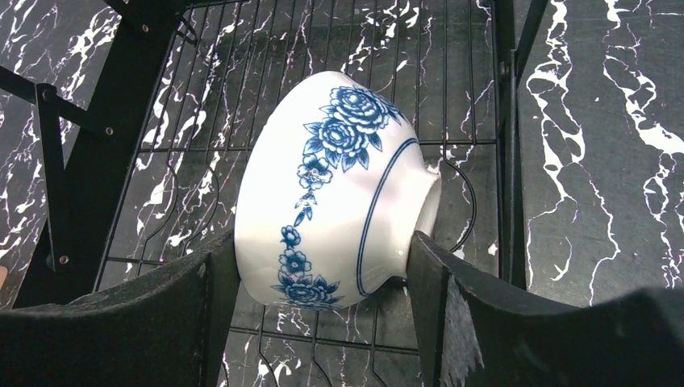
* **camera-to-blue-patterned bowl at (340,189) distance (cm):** 12
